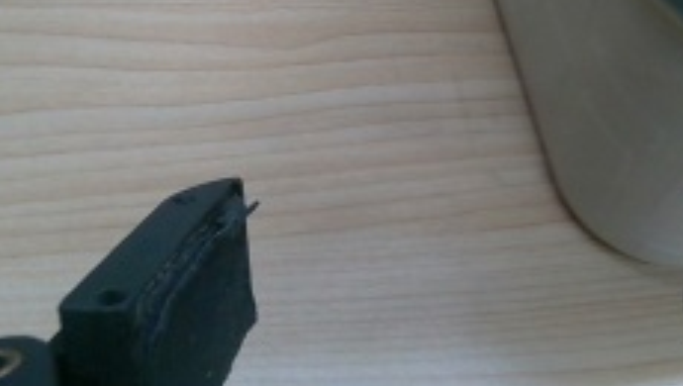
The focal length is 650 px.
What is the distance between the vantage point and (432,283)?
0.159 m

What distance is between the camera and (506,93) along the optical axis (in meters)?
0.197

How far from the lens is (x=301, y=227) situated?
0.546 feet

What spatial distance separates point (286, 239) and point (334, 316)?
0.024m

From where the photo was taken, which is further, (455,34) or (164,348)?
(455,34)

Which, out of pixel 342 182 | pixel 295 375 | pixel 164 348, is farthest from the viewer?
pixel 342 182

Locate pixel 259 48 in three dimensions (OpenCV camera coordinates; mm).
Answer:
(-25, -45, 202)

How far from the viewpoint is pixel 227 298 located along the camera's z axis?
92mm

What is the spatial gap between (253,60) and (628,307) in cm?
12.8

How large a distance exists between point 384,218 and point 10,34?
4.91 inches

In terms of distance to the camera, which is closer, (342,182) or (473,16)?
(342,182)

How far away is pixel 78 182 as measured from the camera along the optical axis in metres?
0.171

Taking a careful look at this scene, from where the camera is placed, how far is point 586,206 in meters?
0.162

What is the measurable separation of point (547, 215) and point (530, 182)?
0.037 feet

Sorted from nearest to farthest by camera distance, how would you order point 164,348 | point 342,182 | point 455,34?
point 164,348 < point 342,182 < point 455,34

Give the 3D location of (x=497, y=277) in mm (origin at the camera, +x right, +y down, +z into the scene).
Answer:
(40, 21, 161)

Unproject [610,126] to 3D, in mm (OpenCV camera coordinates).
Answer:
(61, -15, 142)

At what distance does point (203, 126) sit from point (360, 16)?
0.067 m

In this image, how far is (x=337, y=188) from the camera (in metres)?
0.174

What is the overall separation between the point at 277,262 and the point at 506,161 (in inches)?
2.80

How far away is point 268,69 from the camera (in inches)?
7.75

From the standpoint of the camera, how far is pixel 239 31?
20.6 centimetres

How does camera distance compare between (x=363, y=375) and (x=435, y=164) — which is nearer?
(x=363, y=375)
